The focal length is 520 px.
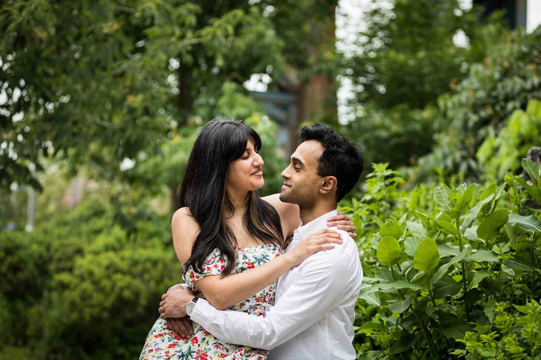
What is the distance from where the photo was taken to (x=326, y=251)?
2.13 metres

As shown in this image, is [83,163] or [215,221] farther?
[83,163]

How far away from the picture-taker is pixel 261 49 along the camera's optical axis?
754 cm

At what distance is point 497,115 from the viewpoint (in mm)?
5945

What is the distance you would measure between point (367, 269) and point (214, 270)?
0.91 m

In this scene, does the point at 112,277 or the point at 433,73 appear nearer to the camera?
the point at 112,277

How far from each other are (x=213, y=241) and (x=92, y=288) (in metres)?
5.82

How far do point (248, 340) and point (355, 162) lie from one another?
915mm

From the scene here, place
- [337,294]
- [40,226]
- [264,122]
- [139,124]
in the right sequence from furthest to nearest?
1. [40,226]
2. [264,122]
3. [139,124]
4. [337,294]

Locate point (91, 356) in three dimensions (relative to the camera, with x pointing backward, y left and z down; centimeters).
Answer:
(-773, 265, 261)

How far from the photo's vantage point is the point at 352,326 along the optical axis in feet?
7.66

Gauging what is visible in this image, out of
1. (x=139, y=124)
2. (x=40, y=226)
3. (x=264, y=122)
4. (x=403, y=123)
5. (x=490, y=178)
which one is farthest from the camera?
(x=40, y=226)

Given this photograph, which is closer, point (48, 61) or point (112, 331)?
point (48, 61)

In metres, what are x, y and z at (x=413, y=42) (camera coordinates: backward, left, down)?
(-9.91, -2.71, -2.61)

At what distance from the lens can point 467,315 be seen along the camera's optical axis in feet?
7.10

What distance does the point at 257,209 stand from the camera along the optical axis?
2596 mm

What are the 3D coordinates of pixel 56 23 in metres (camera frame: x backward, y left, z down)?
(-4.64, 1.90, -1.40)

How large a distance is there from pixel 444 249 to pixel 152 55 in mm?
4768

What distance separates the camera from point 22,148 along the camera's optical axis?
4652 mm

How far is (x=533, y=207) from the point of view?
269cm

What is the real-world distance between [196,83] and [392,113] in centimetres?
337

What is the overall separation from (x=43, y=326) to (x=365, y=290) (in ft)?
24.5

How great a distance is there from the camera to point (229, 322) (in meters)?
2.13
